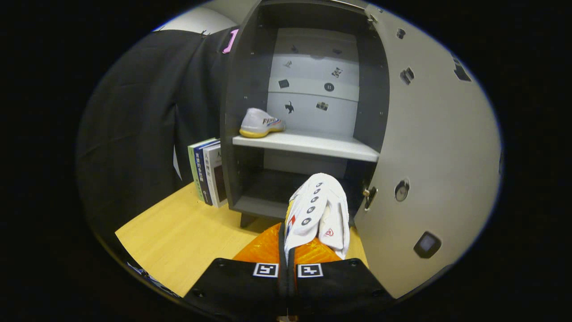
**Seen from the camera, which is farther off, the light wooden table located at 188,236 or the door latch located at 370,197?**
the light wooden table

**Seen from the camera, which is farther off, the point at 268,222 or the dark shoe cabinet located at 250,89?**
the point at 268,222

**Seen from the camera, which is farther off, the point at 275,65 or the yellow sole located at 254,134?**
the point at 275,65

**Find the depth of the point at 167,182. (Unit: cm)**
69.1 cm

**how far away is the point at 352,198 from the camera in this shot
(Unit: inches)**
16.2 in

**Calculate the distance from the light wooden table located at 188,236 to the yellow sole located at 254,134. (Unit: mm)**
418 mm

